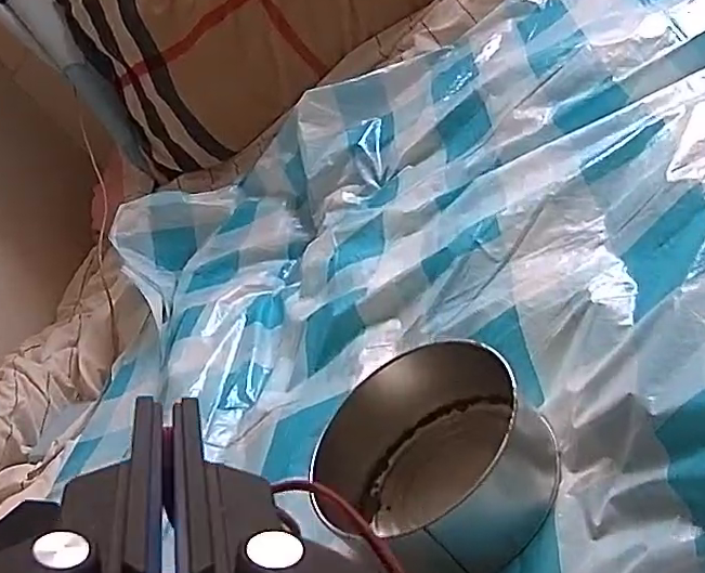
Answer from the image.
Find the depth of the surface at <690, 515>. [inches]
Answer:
7.8 in
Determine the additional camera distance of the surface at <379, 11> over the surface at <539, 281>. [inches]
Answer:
20.4 in
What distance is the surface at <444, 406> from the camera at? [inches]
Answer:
12.7 in
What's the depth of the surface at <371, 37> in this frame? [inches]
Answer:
34.2 in
